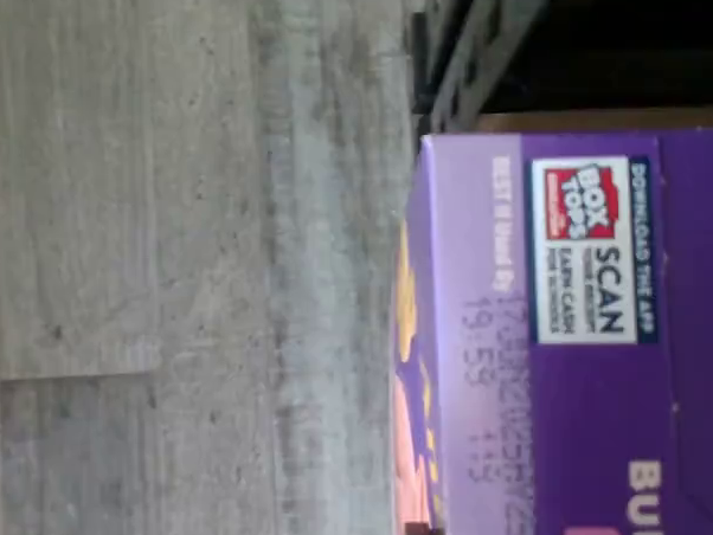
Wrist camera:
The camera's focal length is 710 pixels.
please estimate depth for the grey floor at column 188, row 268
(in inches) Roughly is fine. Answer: about 15 inches
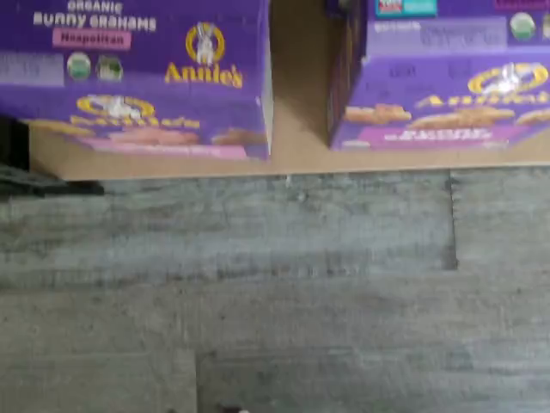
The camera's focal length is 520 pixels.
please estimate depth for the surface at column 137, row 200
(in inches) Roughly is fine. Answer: about 19 inches
